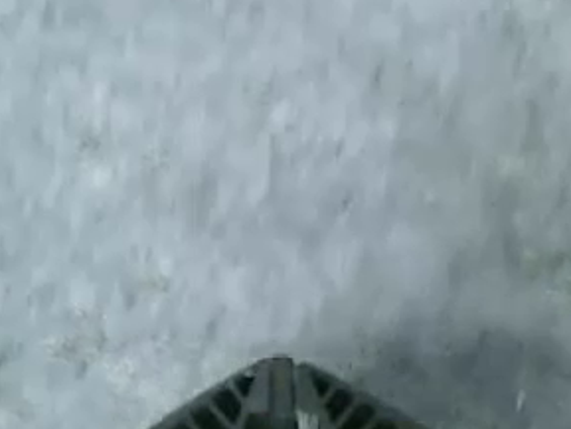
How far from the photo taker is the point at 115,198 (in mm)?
188

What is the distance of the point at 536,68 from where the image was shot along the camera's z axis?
20.5 centimetres

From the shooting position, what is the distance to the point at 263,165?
192mm

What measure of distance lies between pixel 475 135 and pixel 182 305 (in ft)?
0.244

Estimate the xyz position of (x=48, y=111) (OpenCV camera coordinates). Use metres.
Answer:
(-0.051, -0.022, 0.196)

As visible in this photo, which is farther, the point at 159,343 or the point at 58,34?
the point at 58,34

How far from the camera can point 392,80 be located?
0.203 meters

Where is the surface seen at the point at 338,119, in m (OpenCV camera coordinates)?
(0.012, -0.021, 0.197)

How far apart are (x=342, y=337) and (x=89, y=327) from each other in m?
0.049

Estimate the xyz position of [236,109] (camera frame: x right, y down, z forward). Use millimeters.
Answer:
(-11, -23, 198)

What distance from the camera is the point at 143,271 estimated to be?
18.1 centimetres

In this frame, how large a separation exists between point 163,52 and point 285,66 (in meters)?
0.028

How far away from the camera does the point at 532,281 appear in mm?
182

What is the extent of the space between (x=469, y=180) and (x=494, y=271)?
21 mm

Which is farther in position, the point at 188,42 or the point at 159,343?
the point at 188,42

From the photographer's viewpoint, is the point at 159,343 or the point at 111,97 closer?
the point at 159,343

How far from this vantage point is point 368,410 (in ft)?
0.371

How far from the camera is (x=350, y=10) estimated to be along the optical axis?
0.691 ft

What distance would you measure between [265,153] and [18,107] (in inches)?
2.10

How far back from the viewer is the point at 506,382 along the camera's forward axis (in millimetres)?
173

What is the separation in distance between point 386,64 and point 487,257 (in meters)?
0.052
